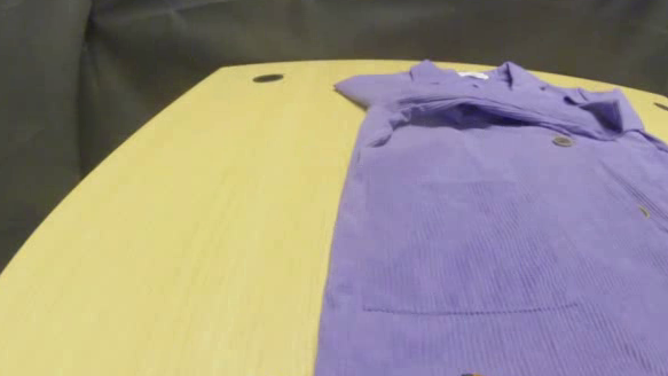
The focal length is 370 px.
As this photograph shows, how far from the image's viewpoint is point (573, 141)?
0.38m

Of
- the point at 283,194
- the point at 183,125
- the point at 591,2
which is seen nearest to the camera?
the point at 283,194

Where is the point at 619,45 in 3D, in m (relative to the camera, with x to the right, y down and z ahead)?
(0.710, -0.449, 0.663)

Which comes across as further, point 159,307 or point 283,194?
point 283,194

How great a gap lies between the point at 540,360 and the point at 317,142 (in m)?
0.32

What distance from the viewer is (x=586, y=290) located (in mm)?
188

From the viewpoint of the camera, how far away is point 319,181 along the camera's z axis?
32.7cm

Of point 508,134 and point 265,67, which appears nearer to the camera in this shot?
point 508,134

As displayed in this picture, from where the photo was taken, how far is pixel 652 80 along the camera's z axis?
2.271 ft

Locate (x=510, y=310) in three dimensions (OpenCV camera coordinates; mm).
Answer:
(103, 80, 186)

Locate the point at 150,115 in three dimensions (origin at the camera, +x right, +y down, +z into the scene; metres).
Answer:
(-0.555, -0.257, 0.990)

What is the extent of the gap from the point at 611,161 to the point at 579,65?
583 mm

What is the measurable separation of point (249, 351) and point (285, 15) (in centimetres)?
82.9

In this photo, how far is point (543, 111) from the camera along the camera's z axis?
426mm

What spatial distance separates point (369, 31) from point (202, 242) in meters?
0.71

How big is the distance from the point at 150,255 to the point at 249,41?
0.75 m

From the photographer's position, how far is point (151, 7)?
78.7cm

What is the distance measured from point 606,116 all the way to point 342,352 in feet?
1.64

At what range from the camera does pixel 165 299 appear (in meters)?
0.21

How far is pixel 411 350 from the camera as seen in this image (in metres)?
0.17

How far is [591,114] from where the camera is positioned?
432 millimetres

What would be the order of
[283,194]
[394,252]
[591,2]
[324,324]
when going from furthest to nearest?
[591,2] > [283,194] > [394,252] > [324,324]

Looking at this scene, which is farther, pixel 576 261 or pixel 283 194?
pixel 283 194
